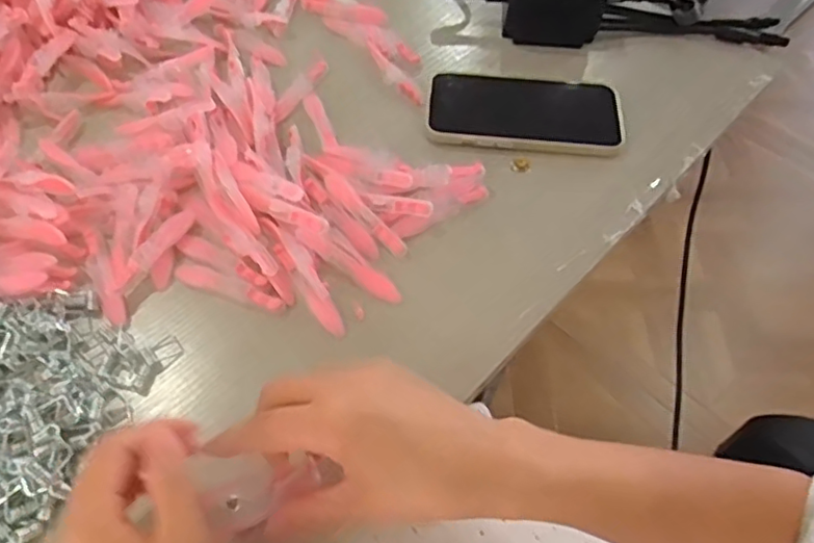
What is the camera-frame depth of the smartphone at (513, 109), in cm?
47.7
